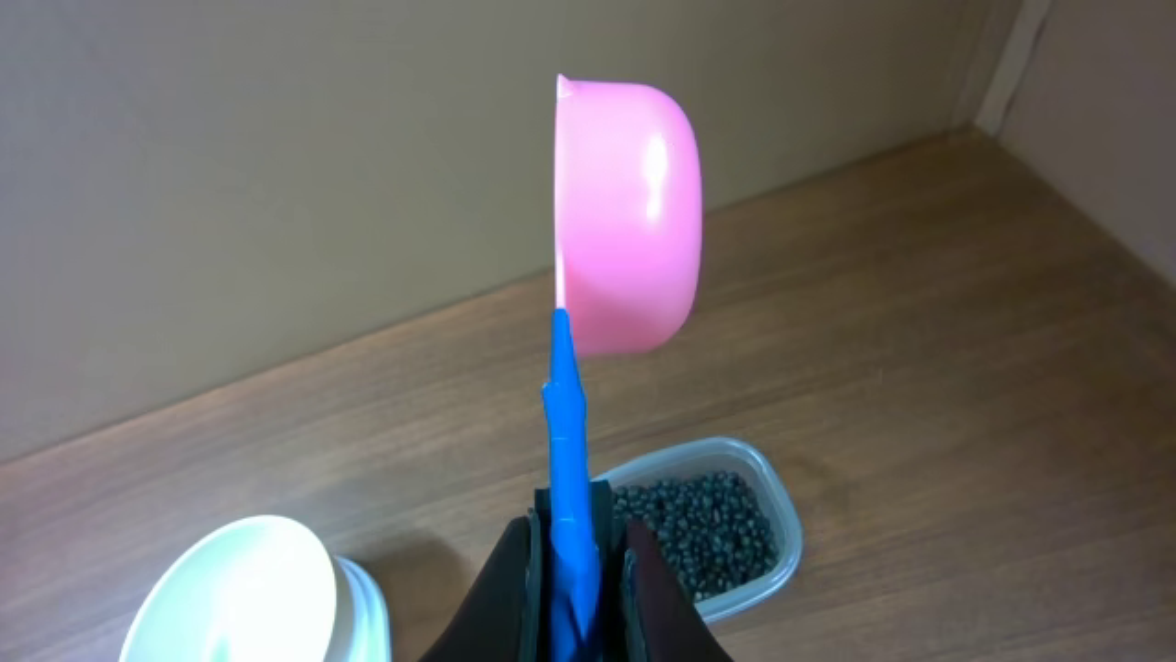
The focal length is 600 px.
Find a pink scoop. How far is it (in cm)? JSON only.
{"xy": [627, 153], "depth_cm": 13.7}
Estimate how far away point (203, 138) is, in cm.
47.9
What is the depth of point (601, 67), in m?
0.522
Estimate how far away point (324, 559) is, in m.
0.434
